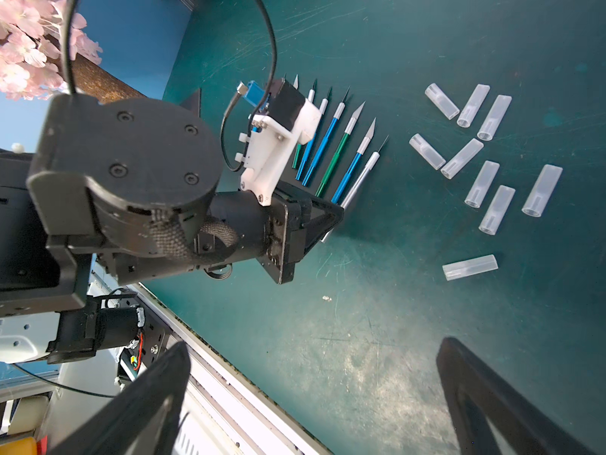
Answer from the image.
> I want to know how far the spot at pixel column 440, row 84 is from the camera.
26.8 cm
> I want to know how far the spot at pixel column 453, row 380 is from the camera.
8.9 cm
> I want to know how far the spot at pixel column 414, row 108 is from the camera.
28.0 cm
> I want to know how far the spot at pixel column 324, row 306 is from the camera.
29.7 cm
